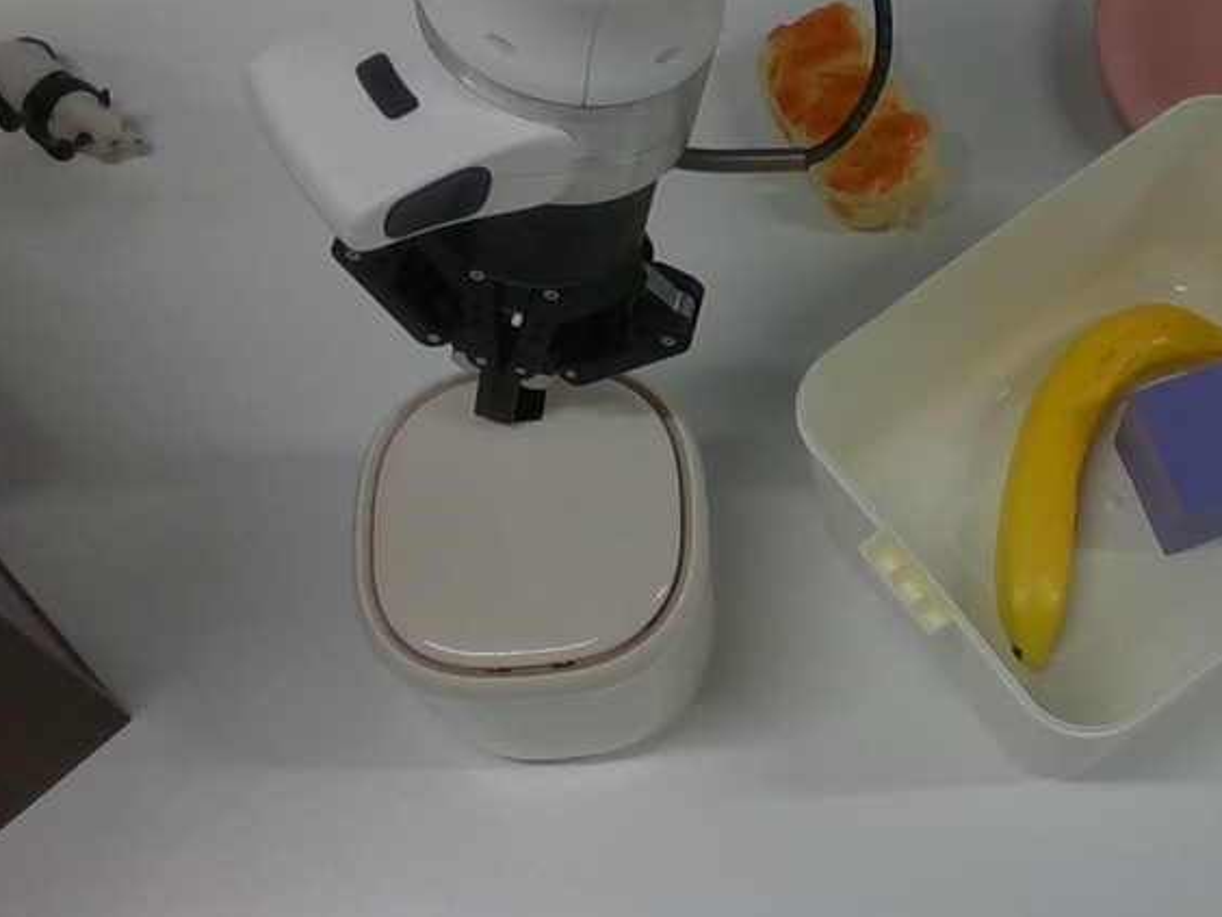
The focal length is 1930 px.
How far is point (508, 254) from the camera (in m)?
0.600
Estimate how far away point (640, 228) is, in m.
0.622
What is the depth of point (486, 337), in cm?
67.5
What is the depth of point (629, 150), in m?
0.556
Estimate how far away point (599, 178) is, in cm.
56.0
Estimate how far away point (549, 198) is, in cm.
55.7
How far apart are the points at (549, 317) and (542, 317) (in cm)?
0.3
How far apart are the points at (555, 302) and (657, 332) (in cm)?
3.9
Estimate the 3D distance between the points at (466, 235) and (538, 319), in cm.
6.8
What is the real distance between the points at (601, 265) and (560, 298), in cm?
3.7
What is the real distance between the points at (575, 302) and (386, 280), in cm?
6.7
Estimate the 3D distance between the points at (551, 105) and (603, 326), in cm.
18.4
